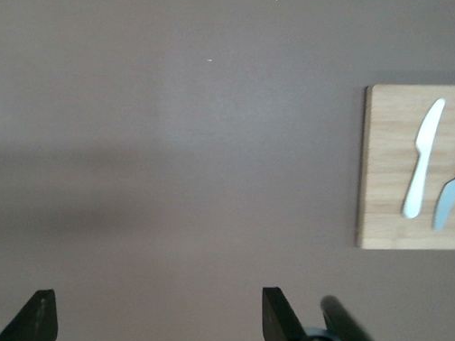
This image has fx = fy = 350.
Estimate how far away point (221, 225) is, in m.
0.512
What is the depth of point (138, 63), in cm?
48.6
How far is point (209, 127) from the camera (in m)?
0.498
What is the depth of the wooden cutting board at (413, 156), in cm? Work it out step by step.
True size ≈ 23.5 cm
Opposite edges: (413, 86), (413, 248)
Apparent size = 248 - 86 = 162 px
Depth = focal length * true size / apparent size = 350 * 23.5 / 162 = 50.8 cm
